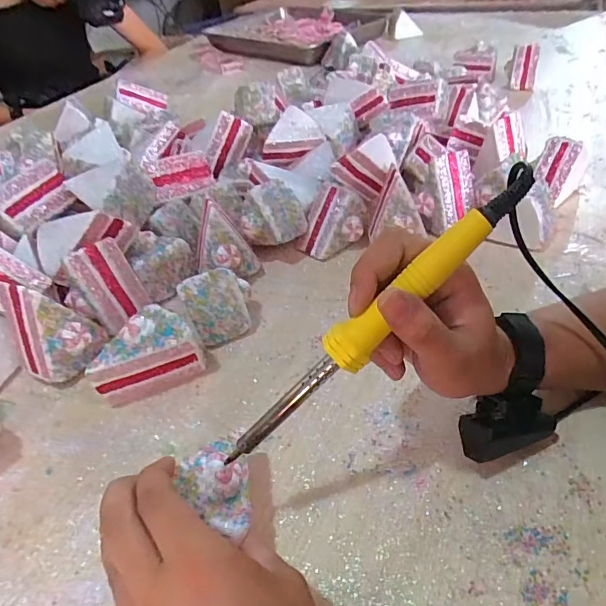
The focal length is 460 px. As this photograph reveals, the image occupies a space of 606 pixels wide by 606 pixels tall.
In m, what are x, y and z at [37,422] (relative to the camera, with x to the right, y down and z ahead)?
(-0.231, 0.111, 0.441)

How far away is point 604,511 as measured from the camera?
27.1 cm

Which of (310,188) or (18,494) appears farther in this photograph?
(310,188)

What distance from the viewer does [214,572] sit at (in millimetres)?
210

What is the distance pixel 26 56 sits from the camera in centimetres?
137.7

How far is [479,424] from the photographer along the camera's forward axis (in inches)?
11.84

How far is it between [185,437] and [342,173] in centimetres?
33.4

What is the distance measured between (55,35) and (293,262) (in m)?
1.11

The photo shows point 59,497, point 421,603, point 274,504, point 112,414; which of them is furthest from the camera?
point 112,414

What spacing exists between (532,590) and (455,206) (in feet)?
1.39

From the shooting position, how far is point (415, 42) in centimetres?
133.6

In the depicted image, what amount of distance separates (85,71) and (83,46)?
0.261 ft

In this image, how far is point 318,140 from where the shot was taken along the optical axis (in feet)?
2.12

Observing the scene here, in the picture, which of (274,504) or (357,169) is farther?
(357,169)

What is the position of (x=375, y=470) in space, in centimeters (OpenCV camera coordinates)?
(5.7, 13.1, 33.6)

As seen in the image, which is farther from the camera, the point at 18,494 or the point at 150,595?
the point at 18,494

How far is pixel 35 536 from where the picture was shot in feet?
1.14

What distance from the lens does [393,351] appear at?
269 millimetres

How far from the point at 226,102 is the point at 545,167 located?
0.77m

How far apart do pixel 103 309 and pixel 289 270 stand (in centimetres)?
20.2

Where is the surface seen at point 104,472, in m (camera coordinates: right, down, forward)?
(-0.156, 0.140, 0.383)

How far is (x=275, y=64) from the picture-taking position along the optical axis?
4.204 ft

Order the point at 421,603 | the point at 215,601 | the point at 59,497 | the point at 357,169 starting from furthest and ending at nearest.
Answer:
the point at 357,169 → the point at 59,497 → the point at 421,603 → the point at 215,601
